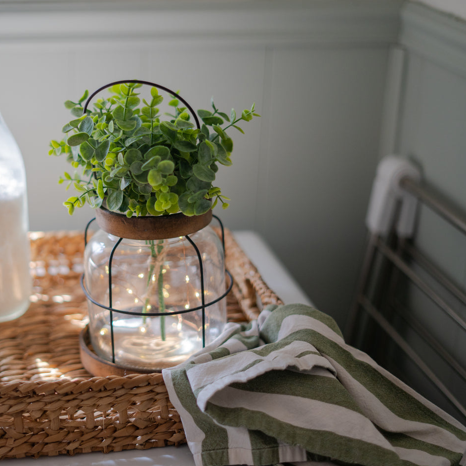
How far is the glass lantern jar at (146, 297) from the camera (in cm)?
78.0
